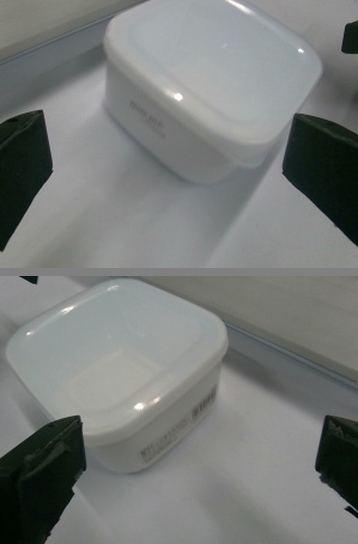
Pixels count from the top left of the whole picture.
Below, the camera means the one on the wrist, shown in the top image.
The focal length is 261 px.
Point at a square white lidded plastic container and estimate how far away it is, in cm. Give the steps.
Pixel: (207, 86)
Edges: (110, 20), (282, 134)
Apparent size = sqrt((282 - 110)**2 + (134 - 20)**2) = 206 px
True size ~ 10.9 cm
Distance from the camera = focal length * true size / apparent size = 261 * 10.9 / 206 = 13.8 cm
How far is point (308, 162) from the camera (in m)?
0.084
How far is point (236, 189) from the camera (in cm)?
17.9
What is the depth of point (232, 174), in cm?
18.5
